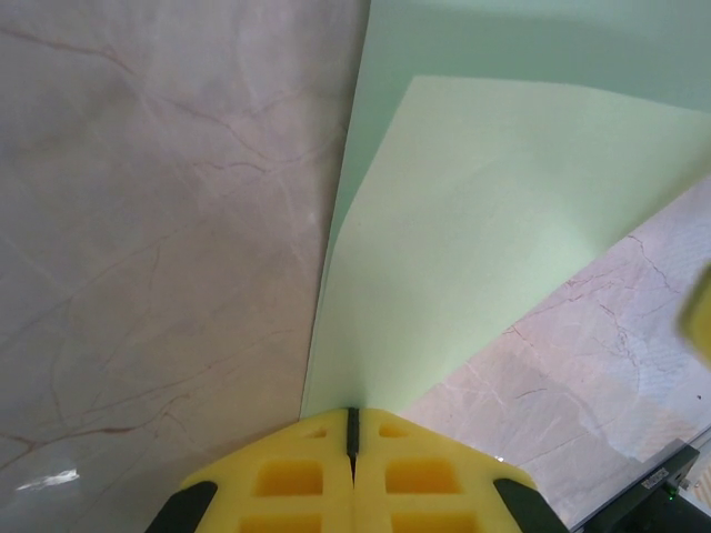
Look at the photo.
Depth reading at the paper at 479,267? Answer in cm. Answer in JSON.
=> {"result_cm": 9.7}
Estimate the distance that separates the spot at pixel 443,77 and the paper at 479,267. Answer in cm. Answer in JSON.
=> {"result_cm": 4.3}
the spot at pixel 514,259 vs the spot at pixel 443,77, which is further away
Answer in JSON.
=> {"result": "spot at pixel 514,259"}
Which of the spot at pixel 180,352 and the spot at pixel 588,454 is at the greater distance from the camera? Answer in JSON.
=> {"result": "spot at pixel 588,454"}
